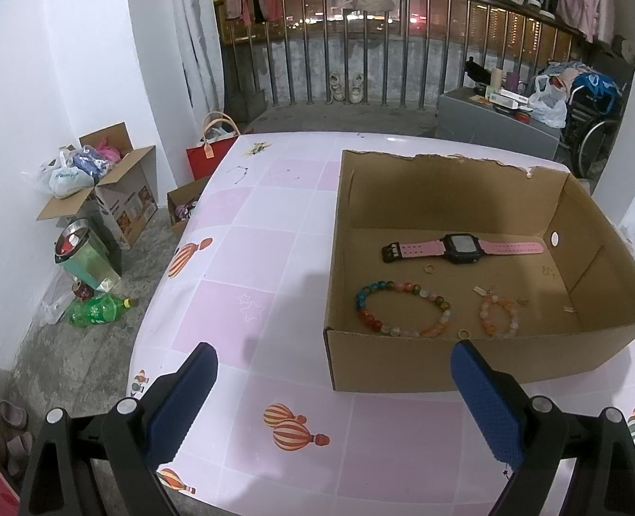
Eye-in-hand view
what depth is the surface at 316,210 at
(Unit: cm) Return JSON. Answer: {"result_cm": 41.8}
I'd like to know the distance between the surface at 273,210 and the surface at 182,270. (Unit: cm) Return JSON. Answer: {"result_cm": 15.8}
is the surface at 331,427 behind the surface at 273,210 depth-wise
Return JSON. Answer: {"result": false}
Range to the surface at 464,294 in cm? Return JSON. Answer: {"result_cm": 29.6}
